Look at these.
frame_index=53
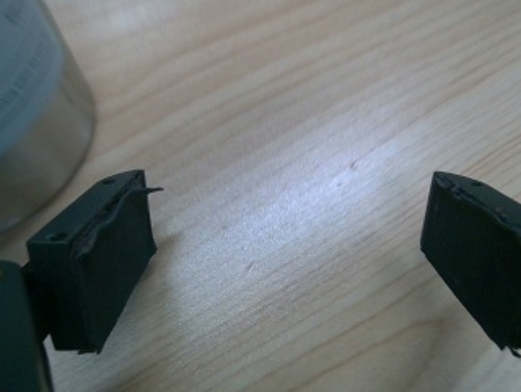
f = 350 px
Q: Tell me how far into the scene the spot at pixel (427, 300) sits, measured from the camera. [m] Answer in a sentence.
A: Seen from the camera, the spot at pixel (427, 300) lies at a depth of 0.106 meters.
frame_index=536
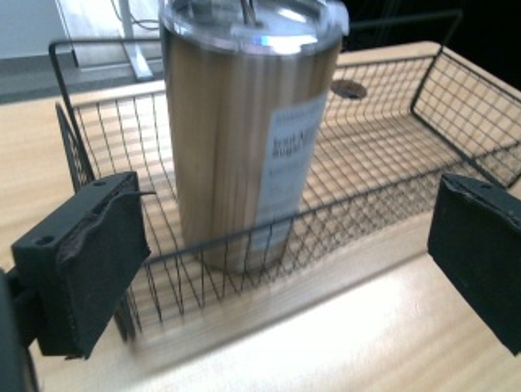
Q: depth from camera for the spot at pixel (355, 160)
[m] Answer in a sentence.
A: The distance between the lens and the spot at pixel (355, 160) is 0.353 meters.
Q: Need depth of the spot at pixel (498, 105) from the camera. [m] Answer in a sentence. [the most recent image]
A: The camera sees the spot at pixel (498, 105) at a depth of 0.462 meters.
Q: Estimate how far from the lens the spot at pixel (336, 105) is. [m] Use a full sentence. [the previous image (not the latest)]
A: The camera's distance to the spot at pixel (336, 105) comes out to 0.138 meters.
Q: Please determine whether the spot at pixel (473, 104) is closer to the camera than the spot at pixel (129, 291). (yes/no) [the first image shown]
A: No.
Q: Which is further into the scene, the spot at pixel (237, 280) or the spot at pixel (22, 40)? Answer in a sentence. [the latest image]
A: Checking the spot at pixel (237, 280) against the spot at pixel (22, 40), the farther from the camera turns out to be the spot at pixel (22, 40).
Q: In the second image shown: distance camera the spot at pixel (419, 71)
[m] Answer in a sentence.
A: The scene depth at the spot at pixel (419, 71) is 0.503 meters.
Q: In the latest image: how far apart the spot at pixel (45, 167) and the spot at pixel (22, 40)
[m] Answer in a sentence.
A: In the real scene, the spot at pixel (45, 167) and the spot at pixel (22, 40) are separated by 1.520 meters, point to point.
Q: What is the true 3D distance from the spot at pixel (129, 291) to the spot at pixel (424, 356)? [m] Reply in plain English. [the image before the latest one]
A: Straight-line distance, the spot at pixel (129, 291) to the spot at pixel (424, 356): 0.082 meters.
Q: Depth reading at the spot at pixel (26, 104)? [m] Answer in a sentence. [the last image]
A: The spot at pixel (26, 104) has a depth from the camera of 0.366 meters.
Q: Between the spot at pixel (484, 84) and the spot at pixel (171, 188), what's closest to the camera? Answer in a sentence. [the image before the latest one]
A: Comparing the spot at pixel (484, 84) and the spot at pixel (171, 188), the smaller distance from the camera belongs to the spot at pixel (171, 188).
